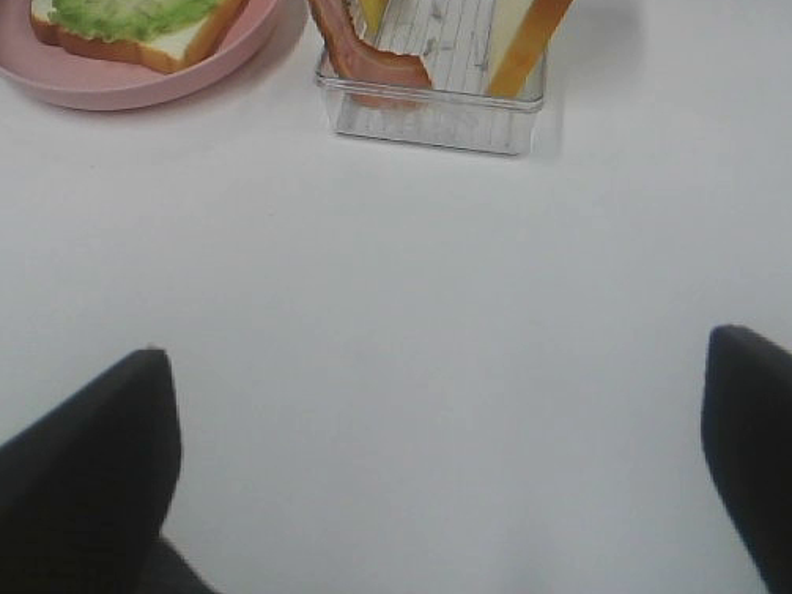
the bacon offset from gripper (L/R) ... 3.3 centimetres to the left
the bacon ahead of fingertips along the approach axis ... 36.2 centimetres
